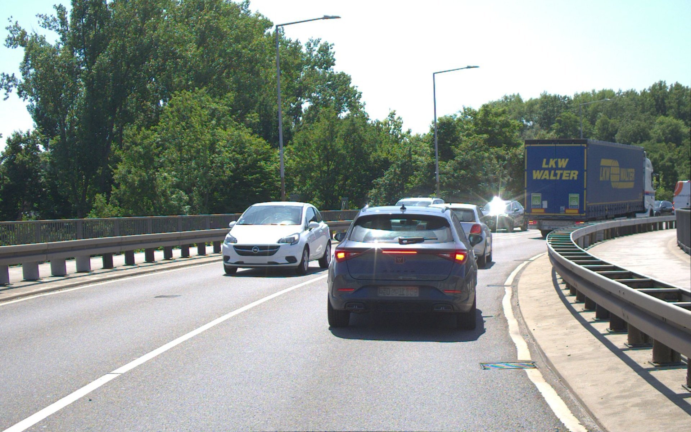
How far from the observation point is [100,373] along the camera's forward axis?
35.1 ft

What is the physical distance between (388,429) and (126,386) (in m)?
2.73

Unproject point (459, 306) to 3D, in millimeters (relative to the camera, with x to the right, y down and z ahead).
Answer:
(1238, 1008, 13165)

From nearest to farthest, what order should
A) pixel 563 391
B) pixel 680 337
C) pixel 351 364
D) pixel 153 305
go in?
pixel 680 337 → pixel 563 391 → pixel 351 364 → pixel 153 305

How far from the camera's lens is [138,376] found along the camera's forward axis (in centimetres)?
1060

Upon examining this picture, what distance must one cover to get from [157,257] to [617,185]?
29.5 m

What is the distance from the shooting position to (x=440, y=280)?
43.2 ft

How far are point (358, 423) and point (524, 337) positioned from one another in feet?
18.5

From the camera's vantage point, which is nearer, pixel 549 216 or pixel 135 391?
pixel 135 391

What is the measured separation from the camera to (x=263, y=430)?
8109mm

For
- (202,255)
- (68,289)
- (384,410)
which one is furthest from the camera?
(202,255)

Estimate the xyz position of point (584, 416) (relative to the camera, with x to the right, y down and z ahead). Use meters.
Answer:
(1.66, 1.40, 8.48)

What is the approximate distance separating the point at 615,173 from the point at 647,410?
45.5 metres

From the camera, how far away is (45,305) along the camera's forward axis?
58.4 feet

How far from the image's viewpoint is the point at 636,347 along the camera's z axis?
11409 mm

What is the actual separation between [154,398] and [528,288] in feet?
39.8

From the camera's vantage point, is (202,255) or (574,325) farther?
(202,255)

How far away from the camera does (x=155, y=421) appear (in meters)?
8.49

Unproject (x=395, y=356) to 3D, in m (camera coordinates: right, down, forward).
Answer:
(0.51, 1.39, 11.97)

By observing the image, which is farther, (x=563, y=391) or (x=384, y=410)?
(x=563, y=391)

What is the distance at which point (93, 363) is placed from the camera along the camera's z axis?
11.4 m

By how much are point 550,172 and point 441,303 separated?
123ft

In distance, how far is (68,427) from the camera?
820 centimetres
